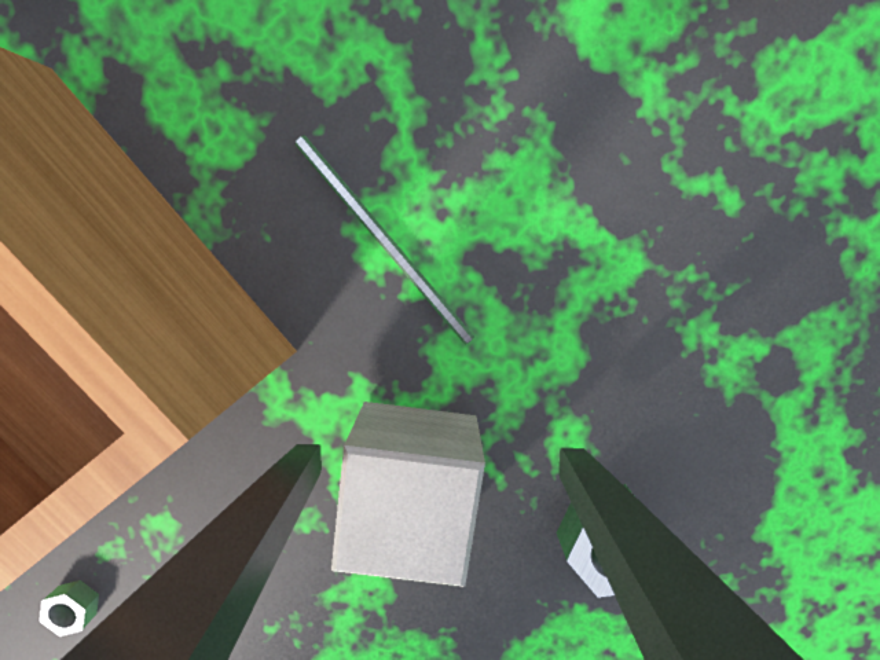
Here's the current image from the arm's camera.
Where does the block at (409, 494) sit laterally compared with the fingertips? Use millimeters. Roughly is fine. -> Left 7 millimeters
How far does the TCP still need to travel forward to reach the level of the driver bit at (382, 238)? Use millimeters. Roughly is fine. -> ~10 millimeters
From the wrist cam's point of view, where is the driver bit at (382, 238) relative to the gripper's aim, horizontally and vertically? Use millimeters. Roughly is fine. -> Left 15 millimeters / up 58 millimeters
How should I move — left/right, up/down — so the gripper aims at the nut at (63, 613)? Use millimeters. Roughly is fine. -> Left 118 millimeters / down 58 millimeters
How far must the jaws travel forward to reach the level of the nut at (63, 613)? Use millimeters. Roughly is fine. -> ~11 millimeters
The point at (612, 37) or the point at (641, 321) — which is the hand nearer to? -> The point at (641, 321)
Need the left-right offset of the point at (835, 337) wrt the fingertips. Use millimeters. Roughly is fine. -> Right 111 millimeters
